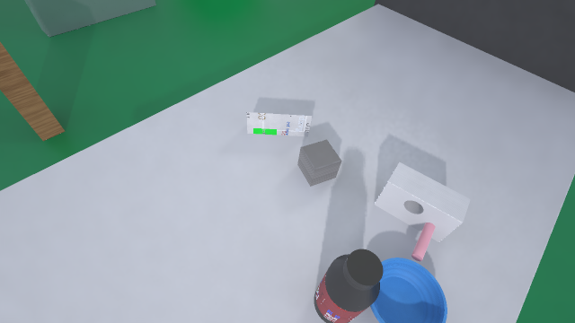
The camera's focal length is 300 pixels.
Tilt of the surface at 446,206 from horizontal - 0°
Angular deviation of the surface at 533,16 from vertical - 0°
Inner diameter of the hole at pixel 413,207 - 24 millimeters
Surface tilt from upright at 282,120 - 0°
